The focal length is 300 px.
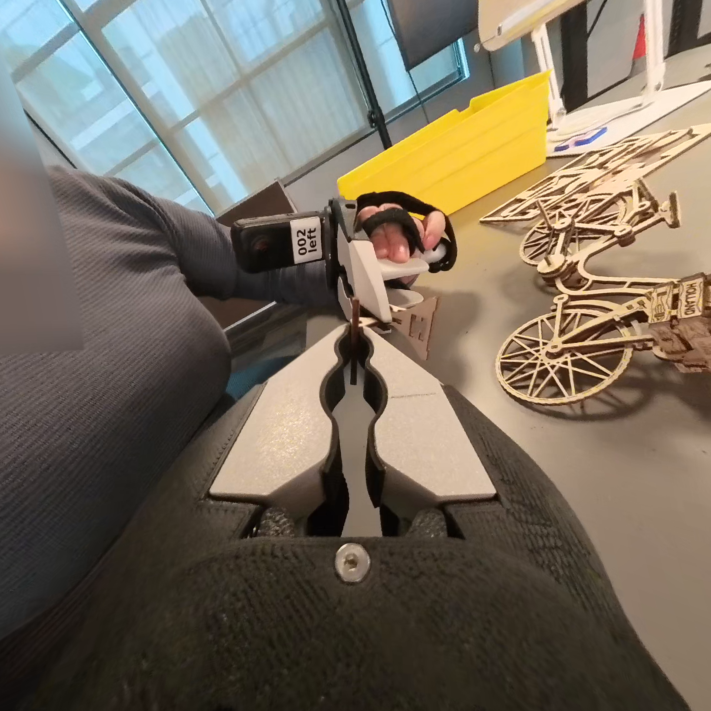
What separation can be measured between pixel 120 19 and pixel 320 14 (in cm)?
130.9

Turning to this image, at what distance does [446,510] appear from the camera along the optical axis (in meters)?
0.062

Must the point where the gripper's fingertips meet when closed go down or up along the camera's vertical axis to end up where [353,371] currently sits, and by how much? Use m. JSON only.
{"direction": "down", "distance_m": 0.021}

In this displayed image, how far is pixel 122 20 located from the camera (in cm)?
196.6

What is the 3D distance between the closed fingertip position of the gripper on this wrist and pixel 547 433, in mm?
111

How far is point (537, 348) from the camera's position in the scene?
0.590ft

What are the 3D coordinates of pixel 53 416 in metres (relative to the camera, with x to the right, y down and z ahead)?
(-0.177, 0.036, 0.175)

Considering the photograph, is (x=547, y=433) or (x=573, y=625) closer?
(x=573, y=625)

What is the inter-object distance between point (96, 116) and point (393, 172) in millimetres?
3085

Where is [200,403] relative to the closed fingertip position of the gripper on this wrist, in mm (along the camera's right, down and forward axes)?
(-141, 57, 118)

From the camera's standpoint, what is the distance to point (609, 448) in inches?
5.28

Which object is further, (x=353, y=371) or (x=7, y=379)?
(x=7, y=379)

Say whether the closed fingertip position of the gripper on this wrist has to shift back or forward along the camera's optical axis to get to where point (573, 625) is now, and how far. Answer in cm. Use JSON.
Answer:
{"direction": "back", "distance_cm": 11.0}

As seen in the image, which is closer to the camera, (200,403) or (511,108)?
(200,403)

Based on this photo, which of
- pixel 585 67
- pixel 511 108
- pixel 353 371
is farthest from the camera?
pixel 585 67

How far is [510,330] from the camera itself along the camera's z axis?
0.709 ft

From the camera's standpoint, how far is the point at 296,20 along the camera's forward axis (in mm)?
2043

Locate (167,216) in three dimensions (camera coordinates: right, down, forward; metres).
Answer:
(-0.210, -0.155, 0.333)

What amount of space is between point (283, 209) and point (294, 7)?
4.055 feet

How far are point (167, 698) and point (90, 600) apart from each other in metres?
0.232

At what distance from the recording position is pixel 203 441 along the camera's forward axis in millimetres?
77

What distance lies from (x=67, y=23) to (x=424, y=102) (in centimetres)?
244.4

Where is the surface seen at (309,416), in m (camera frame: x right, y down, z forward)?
(-0.013, 0.017, 0.085)

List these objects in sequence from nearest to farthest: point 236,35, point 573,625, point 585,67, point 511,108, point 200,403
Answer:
1. point 573,625
2. point 200,403
3. point 511,108
4. point 585,67
5. point 236,35

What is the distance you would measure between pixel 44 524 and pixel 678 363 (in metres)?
0.335

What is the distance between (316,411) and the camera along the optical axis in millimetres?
86

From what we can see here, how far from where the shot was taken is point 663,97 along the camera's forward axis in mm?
399
